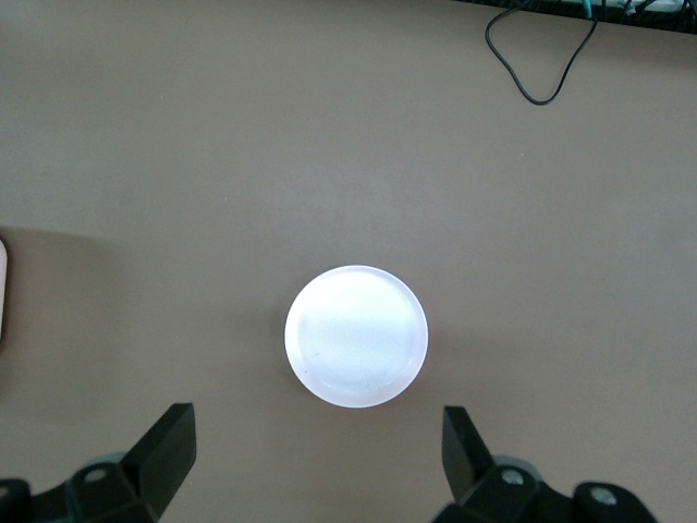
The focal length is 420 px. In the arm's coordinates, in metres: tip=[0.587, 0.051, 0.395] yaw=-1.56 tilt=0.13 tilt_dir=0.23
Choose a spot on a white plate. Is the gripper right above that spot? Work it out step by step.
White plate: pixel (357, 335)
Where the gripper would land: (348, 310)
Gap right in the image ≈ 0.012 m
Gap up in the image ≈ -0.031 m
Image right, in the arm's axes = (cos(yaw), sin(yaw)) = (cos(-1.56), sin(-1.56)) = (0.011, -1.000)
Image up, in the arm's axes = (-sin(yaw), cos(yaw)) = (1.000, 0.011)
Move = gap right × image right + gap up × image up = 0.012 × (0.011, -1.000) + (-0.031) × (1.000, 0.011) = (-0.031, -0.012) m
Target = tip + move = (0.587, 0.051) + (-0.031, -0.012) = (0.556, 0.039) m
Length of the move = √((-0.031)² + (-0.012)²) = 0.033 m
Lined up (within 0.02 m)? 0.033 ≥ 0.02, so no
